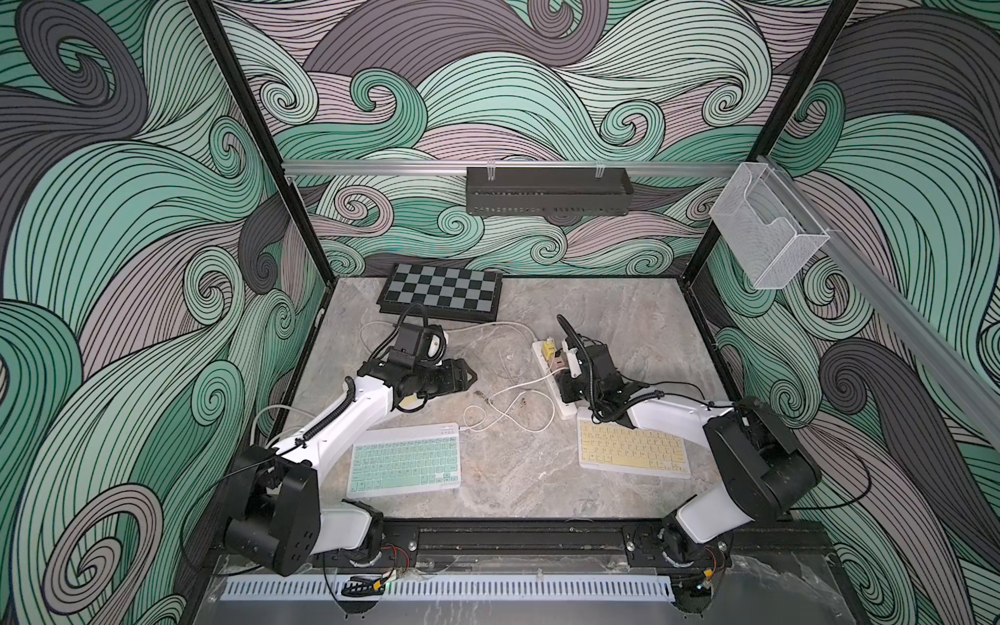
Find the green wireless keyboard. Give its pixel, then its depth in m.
(428, 457), 0.865 m
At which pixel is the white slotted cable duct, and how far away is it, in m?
(277, 587), 0.712 m
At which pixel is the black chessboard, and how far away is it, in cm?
(444, 290), 115.7 cm
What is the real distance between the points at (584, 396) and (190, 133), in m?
0.916
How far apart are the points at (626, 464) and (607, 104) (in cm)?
82.6
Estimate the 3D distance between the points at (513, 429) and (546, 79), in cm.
80.5
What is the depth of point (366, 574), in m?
0.738
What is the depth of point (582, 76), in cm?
82.7
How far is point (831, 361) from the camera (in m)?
0.763
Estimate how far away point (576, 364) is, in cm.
74.5
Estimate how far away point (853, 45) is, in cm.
71.7
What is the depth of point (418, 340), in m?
0.683
